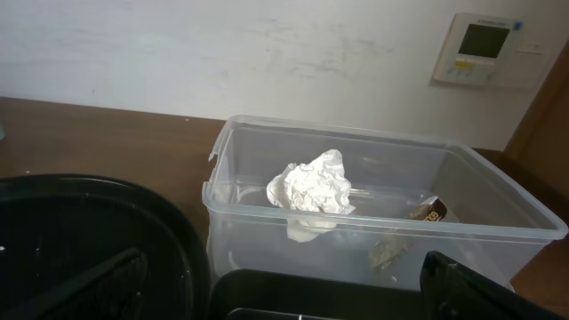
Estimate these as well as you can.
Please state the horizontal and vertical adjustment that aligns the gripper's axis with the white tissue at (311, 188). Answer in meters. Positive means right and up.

+0.032, -0.093

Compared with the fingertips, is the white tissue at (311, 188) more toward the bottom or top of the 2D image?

top

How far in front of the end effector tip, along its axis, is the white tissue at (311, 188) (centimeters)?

21.1

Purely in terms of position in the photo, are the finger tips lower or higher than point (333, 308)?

higher

